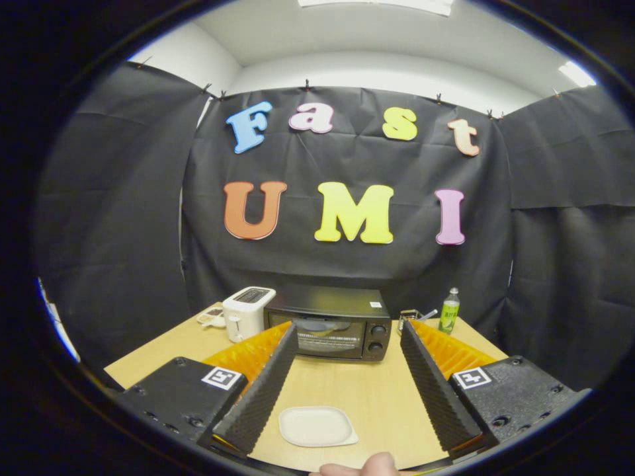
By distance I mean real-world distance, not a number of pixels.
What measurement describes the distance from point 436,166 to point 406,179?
191mm

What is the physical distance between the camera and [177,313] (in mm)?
922

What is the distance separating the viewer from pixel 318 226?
0.965 meters

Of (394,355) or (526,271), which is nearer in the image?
(394,355)

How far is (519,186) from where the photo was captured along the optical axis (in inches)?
29.19

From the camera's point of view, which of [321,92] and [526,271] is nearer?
[526,271]

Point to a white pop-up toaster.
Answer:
[246, 312]

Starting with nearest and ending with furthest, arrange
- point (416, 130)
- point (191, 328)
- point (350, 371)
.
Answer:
point (350, 371) < point (191, 328) < point (416, 130)

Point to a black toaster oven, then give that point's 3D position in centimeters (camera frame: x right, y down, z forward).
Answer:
[330, 322], at (2.6, 23.5, 48.8)

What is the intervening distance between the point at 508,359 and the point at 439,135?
125.8 cm

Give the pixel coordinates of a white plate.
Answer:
(316, 426)

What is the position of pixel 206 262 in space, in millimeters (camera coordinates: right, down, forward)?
(-577, 133, 1010)

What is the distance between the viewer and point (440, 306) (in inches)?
35.11

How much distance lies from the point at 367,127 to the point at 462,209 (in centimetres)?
68.9

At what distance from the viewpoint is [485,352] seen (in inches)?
17.08

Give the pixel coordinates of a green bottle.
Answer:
(449, 311)

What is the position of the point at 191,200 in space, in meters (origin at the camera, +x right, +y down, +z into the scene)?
(-0.672, -0.227, 0.990)

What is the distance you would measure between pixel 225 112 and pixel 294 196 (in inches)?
32.30

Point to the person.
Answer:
(368, 469)

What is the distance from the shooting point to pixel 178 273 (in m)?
0.962

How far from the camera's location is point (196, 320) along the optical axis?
27.65 inches

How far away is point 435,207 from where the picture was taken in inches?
35.68

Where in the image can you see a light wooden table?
[345,396]
